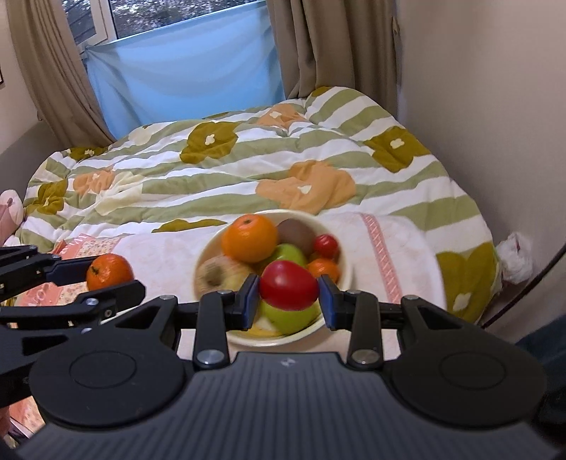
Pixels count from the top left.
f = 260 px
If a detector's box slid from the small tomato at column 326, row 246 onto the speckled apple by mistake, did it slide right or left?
Left
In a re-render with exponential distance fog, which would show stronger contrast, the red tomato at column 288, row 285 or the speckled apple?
The red tomato
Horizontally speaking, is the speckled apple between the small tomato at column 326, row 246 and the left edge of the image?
Yes
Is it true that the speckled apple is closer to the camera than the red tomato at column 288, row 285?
No
